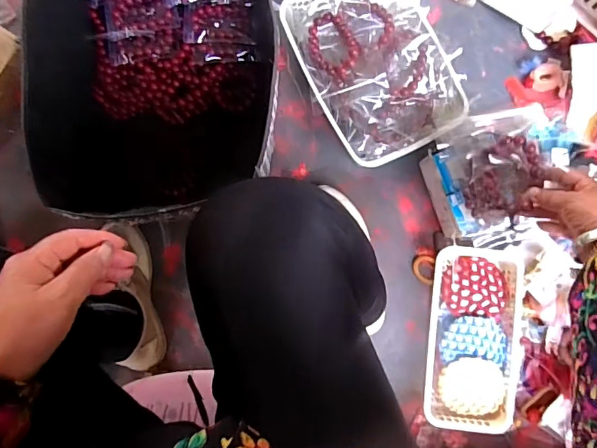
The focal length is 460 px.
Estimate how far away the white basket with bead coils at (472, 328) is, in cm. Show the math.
Edges: (486, 248), (469, 432)
Actual span ≈ 28.7 cm
Span in pixels = √((486 - 469)² + (432 - 248)²) = 185 px
Depth = focal length · actual span / span in pixels = 460 · 28.7 / 185 = 71.4 cm
